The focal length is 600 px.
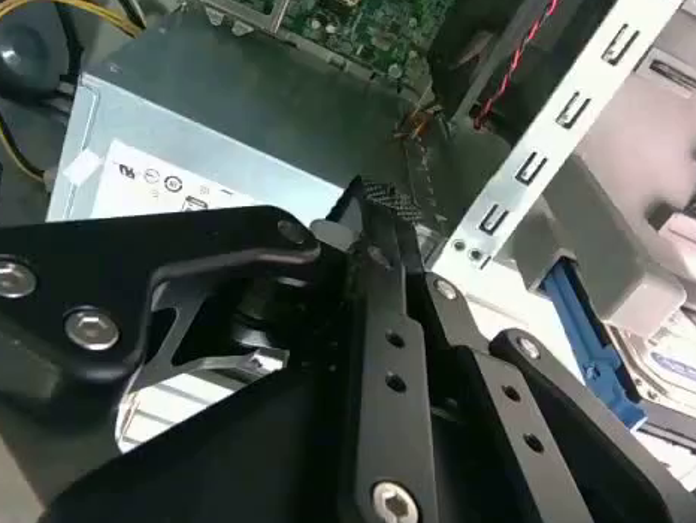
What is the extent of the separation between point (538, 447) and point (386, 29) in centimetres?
27.7

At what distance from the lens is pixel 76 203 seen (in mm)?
221

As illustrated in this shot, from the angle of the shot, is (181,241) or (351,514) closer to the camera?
(351,514)

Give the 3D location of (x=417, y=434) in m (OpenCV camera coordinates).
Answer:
(0.009, 0.022, 0.076)

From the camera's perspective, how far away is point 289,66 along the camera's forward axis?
29.6 centimetres

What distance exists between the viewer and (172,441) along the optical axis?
0.225 feet

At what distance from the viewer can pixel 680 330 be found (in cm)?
35.2

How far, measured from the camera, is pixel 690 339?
349 mm

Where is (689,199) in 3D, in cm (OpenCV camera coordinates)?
(21.9, -4.0, 38.1)

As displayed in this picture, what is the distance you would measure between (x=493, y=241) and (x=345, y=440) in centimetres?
15.1

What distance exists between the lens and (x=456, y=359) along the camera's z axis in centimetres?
10.4

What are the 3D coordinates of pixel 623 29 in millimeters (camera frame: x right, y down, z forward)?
(78, -66, 168)

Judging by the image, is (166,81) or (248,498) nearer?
(248,498)

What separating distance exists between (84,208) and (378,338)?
0.170m

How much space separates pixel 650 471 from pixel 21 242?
99 millimetres

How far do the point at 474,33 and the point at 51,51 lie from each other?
24.6cm

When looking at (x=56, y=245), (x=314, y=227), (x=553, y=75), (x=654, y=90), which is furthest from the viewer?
(x=654, y=90)

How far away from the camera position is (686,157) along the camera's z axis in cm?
36.6

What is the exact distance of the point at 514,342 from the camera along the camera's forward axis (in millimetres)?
118

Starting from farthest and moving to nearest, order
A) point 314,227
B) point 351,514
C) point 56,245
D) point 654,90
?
point 654,90
point 314,227
point 56,245
point 351,514

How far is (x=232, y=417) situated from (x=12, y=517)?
26 mm

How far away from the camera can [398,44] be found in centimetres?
32.2

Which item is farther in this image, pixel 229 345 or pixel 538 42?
pixel 538 42
